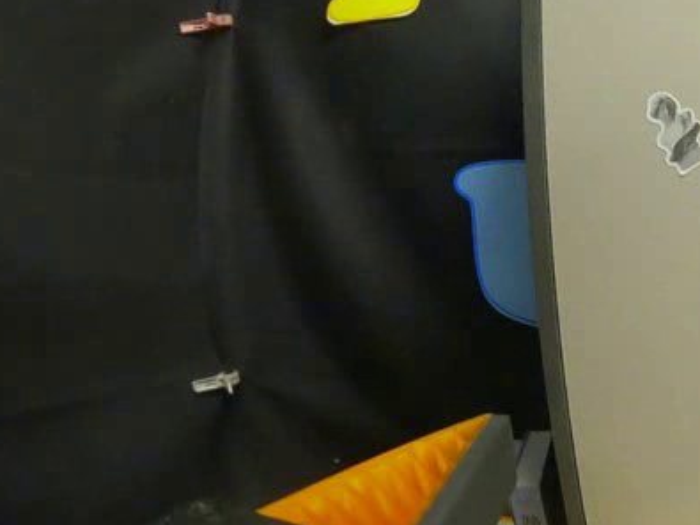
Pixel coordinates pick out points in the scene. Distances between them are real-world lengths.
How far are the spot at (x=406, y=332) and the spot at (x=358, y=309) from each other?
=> 0.037 m
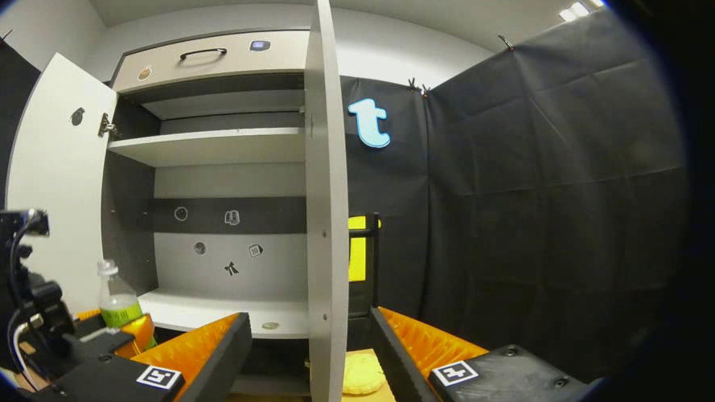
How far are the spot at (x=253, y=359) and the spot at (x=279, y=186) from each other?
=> 0.588 m
